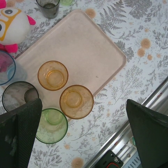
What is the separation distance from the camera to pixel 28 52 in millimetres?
456

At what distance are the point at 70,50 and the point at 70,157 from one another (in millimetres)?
364

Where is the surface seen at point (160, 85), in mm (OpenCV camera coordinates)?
(291, 7, 520)

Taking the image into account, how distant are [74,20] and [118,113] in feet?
1.204

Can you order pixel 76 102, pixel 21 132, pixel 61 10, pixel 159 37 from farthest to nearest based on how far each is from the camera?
1. pixel 159 37
2. pixel 61 10
3. pixel 76 102
4. pixel 21 132

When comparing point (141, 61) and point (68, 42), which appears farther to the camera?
point (141, 61)

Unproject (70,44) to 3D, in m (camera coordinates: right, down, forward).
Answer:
(-0.047, -0.137, 0.479)

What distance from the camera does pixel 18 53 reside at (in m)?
0.456

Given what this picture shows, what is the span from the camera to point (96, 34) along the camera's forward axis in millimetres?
494

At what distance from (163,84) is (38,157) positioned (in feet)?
1.700

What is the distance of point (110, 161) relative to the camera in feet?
1.534

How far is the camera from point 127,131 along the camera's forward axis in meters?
0.492

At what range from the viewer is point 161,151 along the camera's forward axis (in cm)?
8.2

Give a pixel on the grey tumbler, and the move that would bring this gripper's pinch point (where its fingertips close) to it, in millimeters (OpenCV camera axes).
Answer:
(20, 96), offset (-193, 19, 263)

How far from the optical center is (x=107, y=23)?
50.6 centimetres

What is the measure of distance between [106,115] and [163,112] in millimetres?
223

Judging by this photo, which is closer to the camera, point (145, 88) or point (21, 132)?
point (21, 132)

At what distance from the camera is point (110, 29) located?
19.93 inches
